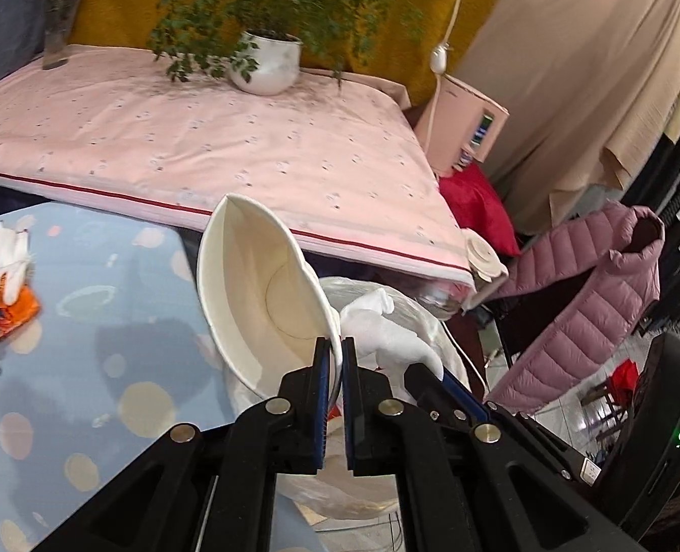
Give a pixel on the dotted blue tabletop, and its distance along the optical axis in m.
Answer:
(97,340), 0.222 m

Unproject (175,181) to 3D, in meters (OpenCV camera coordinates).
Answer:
(-0.204, -0.116, 0.333)

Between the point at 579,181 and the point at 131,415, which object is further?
the point at 579,181

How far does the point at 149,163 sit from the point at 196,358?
27.0 cm

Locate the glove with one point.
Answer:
[384, 331]

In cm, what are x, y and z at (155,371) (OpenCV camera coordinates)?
(-16.2, 8.7, 23.1)

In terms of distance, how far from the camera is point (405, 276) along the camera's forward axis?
0.441 metres

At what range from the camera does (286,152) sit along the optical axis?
460mm

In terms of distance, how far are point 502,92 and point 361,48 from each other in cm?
55.6

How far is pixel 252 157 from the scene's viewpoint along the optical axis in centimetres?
42.0

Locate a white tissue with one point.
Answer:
(3, 260)

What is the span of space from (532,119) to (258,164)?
0.903 m

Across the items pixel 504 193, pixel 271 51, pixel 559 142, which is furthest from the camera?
pixel 504 193

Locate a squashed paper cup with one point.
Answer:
(258, 300)

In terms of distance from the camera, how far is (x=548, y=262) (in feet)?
2.273

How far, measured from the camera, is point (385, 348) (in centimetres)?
18.5

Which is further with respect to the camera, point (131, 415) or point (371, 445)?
point (131, 415)

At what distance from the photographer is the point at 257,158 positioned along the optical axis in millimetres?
424

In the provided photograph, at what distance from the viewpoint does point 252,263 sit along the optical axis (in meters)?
0.140

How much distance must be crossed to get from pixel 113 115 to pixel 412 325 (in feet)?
1.955

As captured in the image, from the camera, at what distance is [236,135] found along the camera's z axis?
0.449 m
